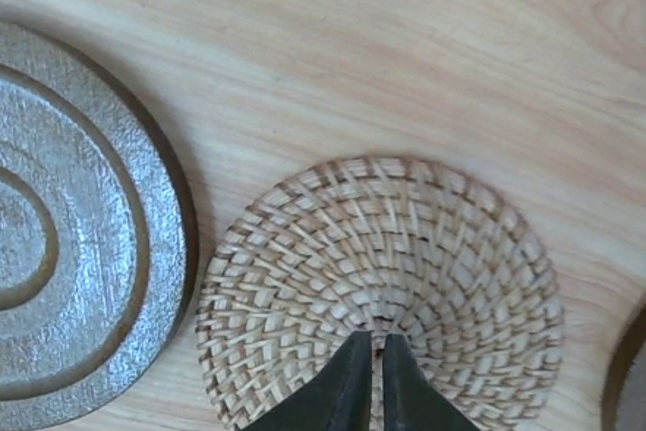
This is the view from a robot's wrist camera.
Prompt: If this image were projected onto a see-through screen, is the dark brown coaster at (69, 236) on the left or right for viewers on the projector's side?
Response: left

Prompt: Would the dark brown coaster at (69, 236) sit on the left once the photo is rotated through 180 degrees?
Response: no

